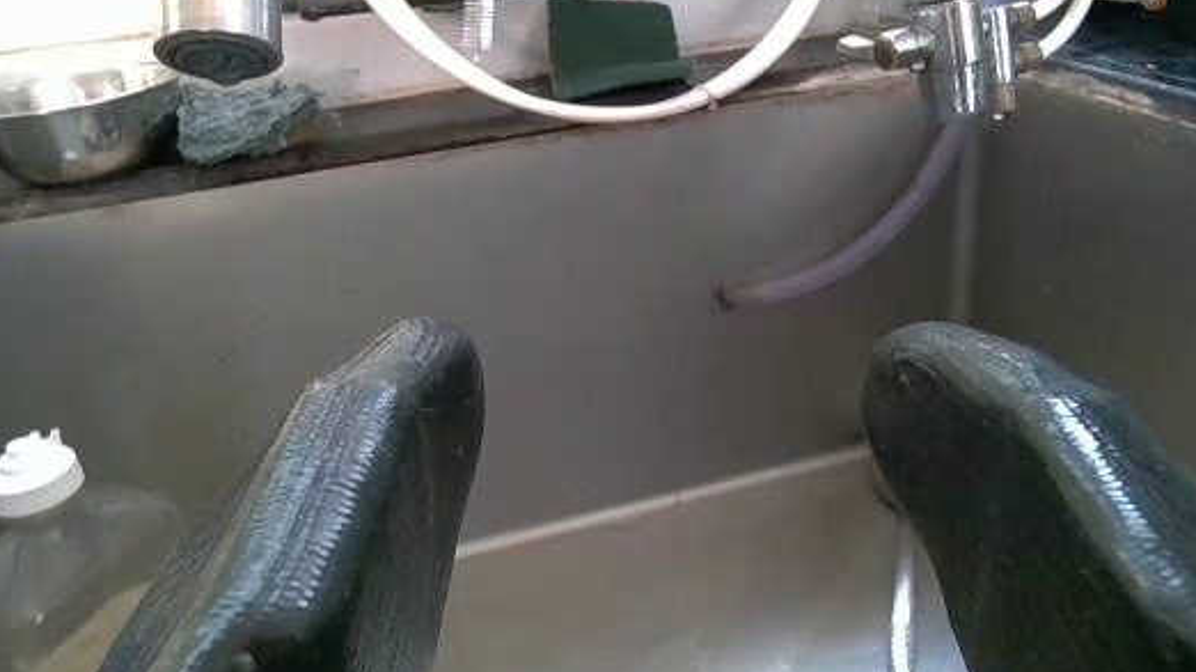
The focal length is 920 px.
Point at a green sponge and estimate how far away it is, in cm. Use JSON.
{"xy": [608, 44], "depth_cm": 43.4}
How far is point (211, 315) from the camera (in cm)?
39.1
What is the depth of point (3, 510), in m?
0.299
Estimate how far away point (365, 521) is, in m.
0.063
